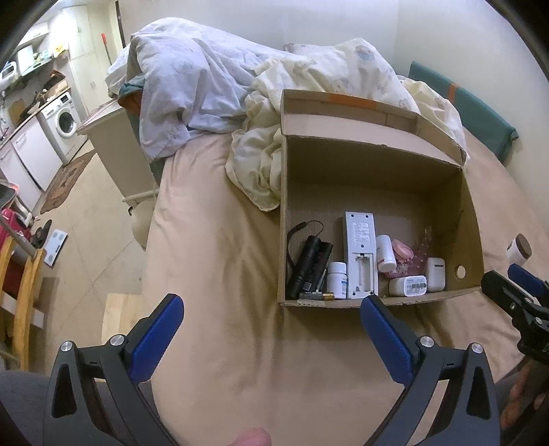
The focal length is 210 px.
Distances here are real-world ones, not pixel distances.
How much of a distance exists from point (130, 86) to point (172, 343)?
1.544 feet

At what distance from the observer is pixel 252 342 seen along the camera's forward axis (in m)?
0.23

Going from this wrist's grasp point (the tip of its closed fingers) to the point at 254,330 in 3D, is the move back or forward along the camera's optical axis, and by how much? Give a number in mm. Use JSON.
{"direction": "forward", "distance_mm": 106}

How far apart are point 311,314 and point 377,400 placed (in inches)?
5.98

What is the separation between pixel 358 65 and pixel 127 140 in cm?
76.0

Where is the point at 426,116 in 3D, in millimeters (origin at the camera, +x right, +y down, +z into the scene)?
(417, -317, 394)

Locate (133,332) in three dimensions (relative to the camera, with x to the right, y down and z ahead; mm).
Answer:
(-59, 42, 68)

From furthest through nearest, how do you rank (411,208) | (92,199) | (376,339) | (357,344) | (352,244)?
(92,199) > (411,208) > (352,244) > (357,344) > (376,339)

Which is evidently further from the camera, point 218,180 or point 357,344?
point 218,180

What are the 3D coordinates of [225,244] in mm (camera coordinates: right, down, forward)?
(-70, 16, 309)

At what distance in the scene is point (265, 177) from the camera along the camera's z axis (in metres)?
0.33

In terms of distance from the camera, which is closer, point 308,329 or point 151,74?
point 308,329

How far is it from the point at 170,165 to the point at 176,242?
21.5cm

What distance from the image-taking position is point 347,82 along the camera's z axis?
350 mm

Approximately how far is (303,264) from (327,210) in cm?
9.2

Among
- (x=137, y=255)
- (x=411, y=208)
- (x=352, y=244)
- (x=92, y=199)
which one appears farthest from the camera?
(x=92, y=199)

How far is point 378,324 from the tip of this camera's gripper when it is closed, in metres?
0.07

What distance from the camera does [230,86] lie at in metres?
0.48

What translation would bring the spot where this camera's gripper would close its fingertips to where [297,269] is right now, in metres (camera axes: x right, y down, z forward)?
(0.032, 0.011, 0.134)

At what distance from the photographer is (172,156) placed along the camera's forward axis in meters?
0.44

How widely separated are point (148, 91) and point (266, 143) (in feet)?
0.90

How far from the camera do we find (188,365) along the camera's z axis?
8.20 inches

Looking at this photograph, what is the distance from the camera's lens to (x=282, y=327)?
0.784ft

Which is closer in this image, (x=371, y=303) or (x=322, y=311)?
(x=371, y=303)

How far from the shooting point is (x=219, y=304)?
0.843 ft

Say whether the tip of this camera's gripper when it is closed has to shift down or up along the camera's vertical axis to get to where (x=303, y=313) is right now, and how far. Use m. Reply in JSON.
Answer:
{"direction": "down", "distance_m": 0.065}

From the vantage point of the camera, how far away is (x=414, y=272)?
0.25m
